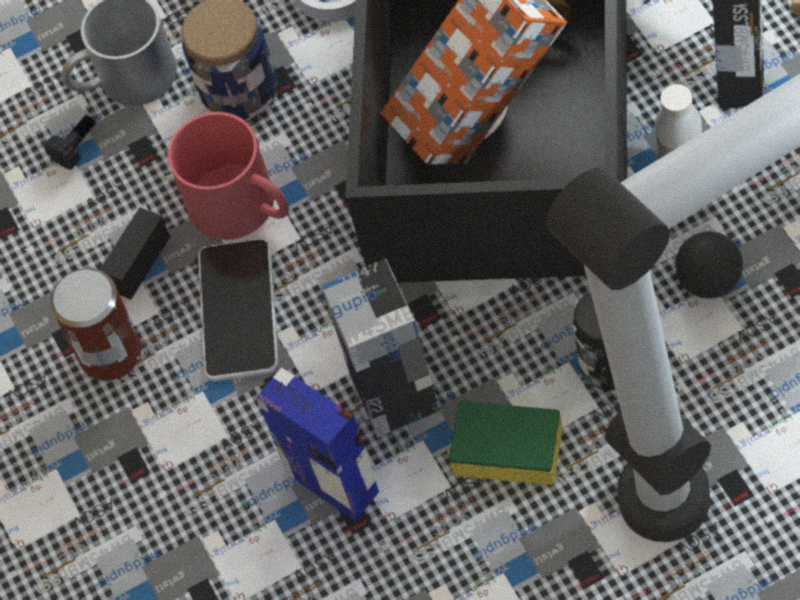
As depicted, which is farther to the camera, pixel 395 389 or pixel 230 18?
pixel 230 18

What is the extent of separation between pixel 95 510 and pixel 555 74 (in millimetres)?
662

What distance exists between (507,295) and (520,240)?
81 mm

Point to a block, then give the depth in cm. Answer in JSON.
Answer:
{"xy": [136, 251], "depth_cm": 276.4}

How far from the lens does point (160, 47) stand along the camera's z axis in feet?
9.36

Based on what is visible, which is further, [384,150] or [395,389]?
[384,150]

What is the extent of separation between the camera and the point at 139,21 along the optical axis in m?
2.90

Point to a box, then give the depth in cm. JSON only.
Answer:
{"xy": [470, 75], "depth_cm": 268.1}

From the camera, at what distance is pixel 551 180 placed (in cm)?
258.9

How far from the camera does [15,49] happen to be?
2961 mm

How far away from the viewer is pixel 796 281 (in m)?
2.69

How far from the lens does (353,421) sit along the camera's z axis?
8.217 feet

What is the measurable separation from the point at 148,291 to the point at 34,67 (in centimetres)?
32.0

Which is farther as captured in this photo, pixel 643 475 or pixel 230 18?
pixel 230 18

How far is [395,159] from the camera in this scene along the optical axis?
2823mm

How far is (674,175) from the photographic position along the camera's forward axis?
7.021ft

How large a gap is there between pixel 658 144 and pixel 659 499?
1.249ft

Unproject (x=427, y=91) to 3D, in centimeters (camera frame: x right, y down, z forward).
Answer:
(2.7, -20.8, 271.3)

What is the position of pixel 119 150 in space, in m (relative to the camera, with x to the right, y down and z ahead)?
(-0.296, -0.158, 2.878)
